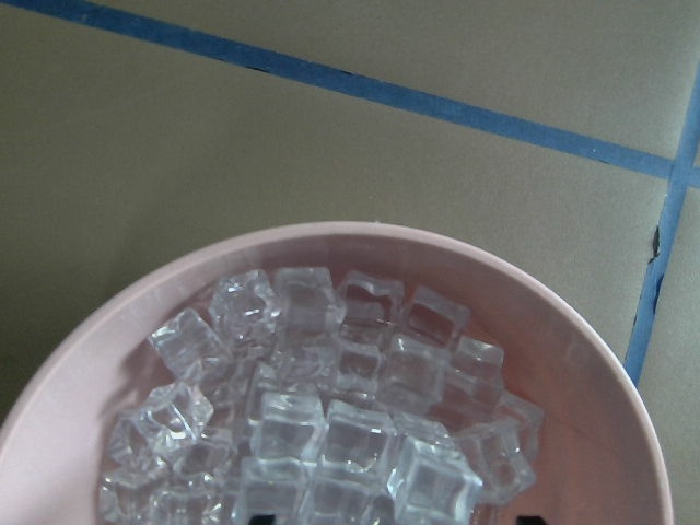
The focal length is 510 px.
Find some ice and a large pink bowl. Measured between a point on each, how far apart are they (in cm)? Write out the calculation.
Ice: at (290, 431), depth ≈ 18.0 cm
Large pink bowl: at (602, 470), depth ≈ 17.4 cm
Difference in the image plane ≈ 10.9 cm
Depth difference = 18.0 - 17.4 = 0.6 cm
Total distance = √(difference in the image plane² + depth difference²) = √(10.9² + 0.6²) = 10.9 cm
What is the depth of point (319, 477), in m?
0.18
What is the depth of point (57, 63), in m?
0.22
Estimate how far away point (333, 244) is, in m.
0.15
